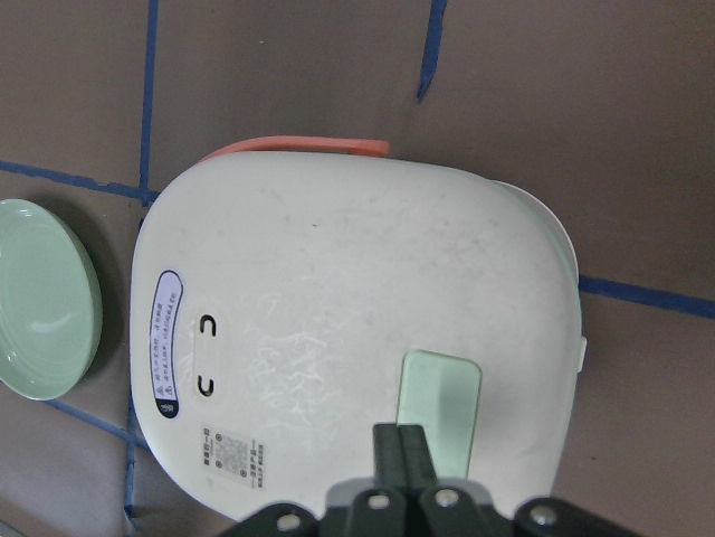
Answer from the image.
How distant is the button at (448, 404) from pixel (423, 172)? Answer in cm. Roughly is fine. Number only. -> 8
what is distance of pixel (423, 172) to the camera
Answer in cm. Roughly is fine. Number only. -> 18
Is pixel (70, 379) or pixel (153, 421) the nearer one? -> pixel (153, 421)
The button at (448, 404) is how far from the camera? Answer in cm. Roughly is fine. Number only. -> 17
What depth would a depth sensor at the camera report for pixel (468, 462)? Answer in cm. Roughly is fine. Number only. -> 17
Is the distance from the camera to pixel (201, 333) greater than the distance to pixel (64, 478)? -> No.
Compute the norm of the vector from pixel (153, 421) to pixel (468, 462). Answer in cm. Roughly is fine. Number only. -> 14
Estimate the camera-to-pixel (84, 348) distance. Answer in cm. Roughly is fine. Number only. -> 51
